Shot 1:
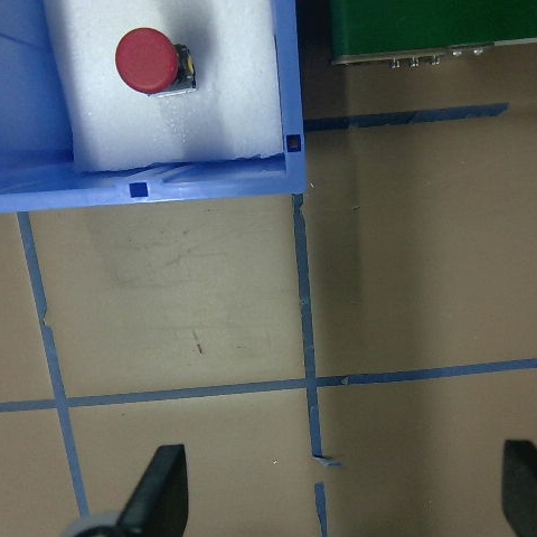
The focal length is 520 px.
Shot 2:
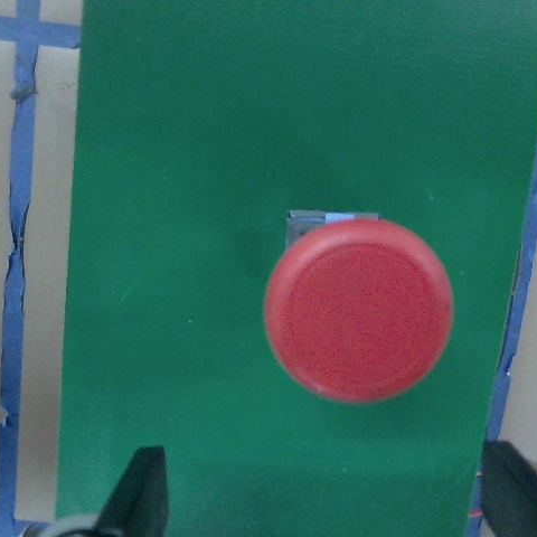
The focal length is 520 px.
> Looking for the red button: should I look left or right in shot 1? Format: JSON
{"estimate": "left"}
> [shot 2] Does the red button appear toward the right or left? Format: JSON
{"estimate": "right"}
